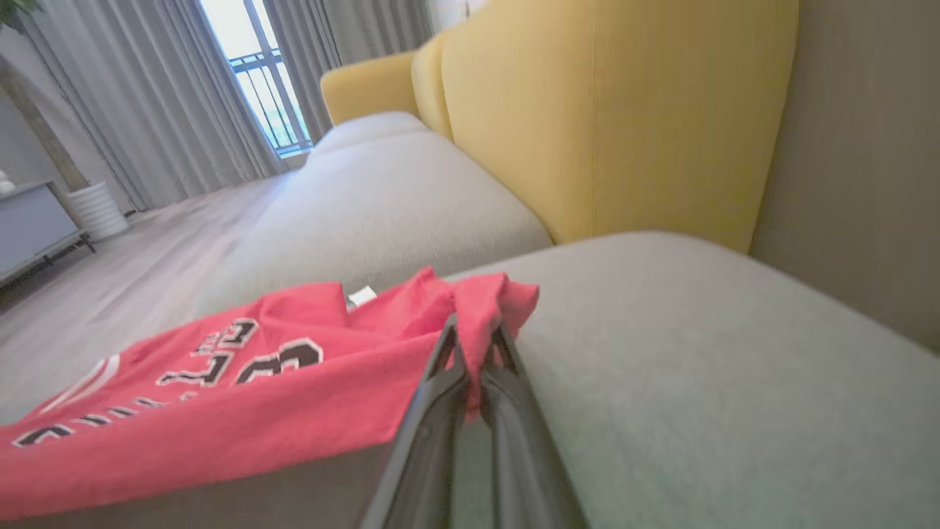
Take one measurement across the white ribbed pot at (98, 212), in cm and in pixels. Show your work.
True span ~ 33.5 cm
Endpoints: (86, 188), (110, 235)
Apparent span = sqrt((110 - 86)**2 + (235 - 188)**2) = 53 px
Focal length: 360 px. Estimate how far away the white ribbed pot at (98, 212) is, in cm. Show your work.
Distance = focal length * true span / apparent span = 360 * 33.5 / 53 = 227.5 cm
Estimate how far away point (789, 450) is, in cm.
16.8
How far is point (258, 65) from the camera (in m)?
2.963
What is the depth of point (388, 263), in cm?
50.7
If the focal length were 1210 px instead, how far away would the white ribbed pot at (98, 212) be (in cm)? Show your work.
Distance = focal length * true span / apparent span = 1210 * 33.5 / 53 = 764.8 cm
